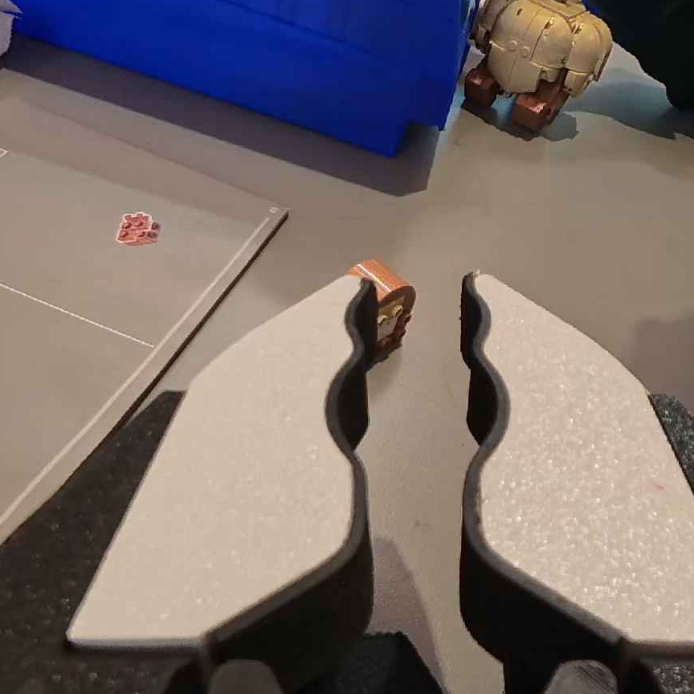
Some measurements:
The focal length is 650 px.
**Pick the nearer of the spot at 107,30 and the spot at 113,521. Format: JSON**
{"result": "spot at 113,521"}

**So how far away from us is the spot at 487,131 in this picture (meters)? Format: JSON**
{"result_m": 0.37}

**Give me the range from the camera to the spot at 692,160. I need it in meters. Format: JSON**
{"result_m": 0.41}

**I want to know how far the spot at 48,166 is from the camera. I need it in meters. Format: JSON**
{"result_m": 0.27}

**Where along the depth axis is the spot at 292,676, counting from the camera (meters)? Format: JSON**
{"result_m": 0.07}

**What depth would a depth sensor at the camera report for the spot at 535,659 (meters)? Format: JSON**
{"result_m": 0.07}

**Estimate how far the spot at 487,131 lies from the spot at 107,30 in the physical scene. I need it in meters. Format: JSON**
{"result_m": 0.20}

